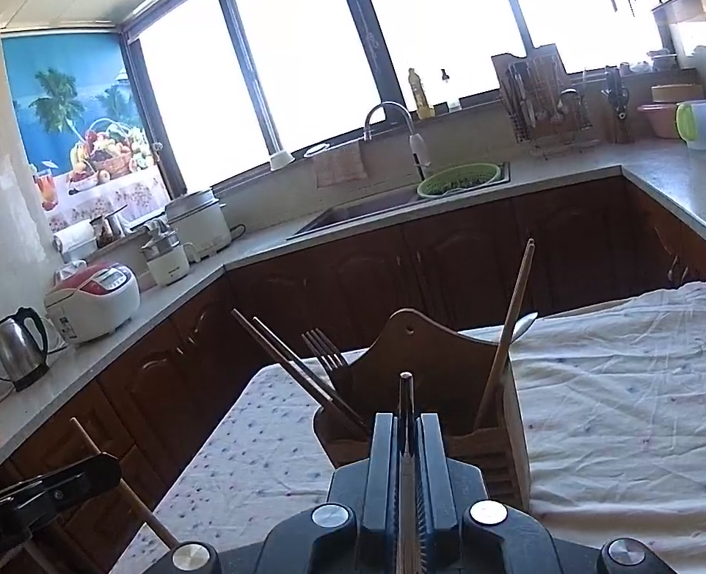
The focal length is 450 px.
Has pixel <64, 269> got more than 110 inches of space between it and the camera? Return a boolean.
false

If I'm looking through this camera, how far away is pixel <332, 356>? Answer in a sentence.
Relative to the camera, pixel <332, 356> sits at a depth of 14.8 inches.

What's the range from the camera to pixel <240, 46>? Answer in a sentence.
The camera sees pixel <240, 46> at a depth of 80.6 inches.

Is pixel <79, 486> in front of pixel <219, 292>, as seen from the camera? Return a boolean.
true

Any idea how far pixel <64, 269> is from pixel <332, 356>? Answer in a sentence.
A straight line from pixel <64, 269> to pixel <332, 356> would be 64.6 inches long.

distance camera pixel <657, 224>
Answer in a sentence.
Pixel <657, 224> is at a depth of 34.4 inches.

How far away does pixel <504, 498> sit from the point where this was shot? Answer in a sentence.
The camera sees pixel <504, 498> at a depth of 11.9 inches.

